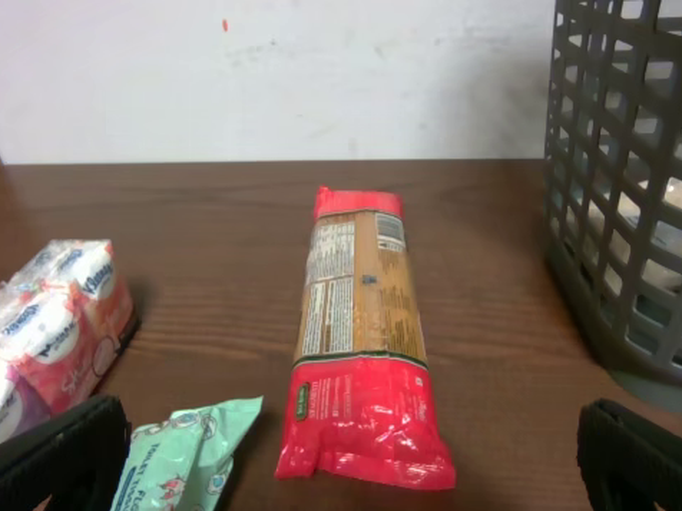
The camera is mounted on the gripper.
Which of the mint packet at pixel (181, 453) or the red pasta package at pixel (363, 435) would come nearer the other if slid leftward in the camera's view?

The red pasta package

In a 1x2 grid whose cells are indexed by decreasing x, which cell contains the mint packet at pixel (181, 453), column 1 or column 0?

Column 1

